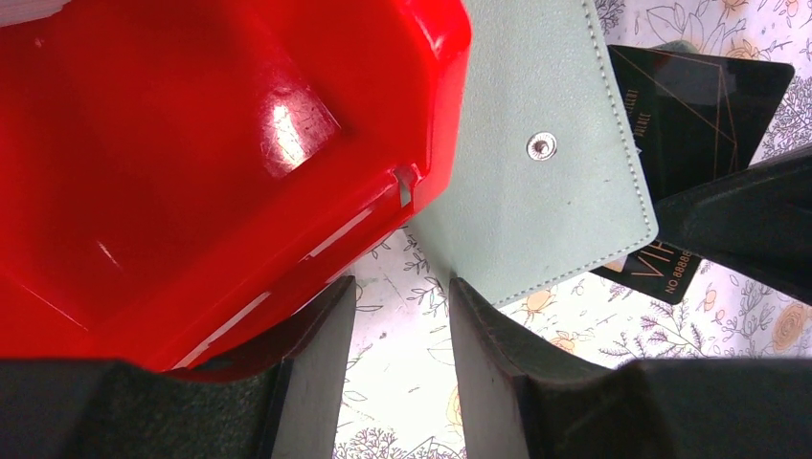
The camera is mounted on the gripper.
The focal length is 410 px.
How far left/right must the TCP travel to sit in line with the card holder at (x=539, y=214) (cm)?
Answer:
Right: 4.5 cm.
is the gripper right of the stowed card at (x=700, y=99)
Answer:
No.
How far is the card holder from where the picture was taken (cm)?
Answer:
Approximately 13.6 cm.
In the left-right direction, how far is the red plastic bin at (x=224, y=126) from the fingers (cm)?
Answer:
Left: 5.2 cm.
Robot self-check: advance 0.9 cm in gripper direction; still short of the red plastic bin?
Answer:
Yes.
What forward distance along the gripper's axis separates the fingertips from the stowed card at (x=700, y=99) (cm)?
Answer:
Approximately 3.4 cm.
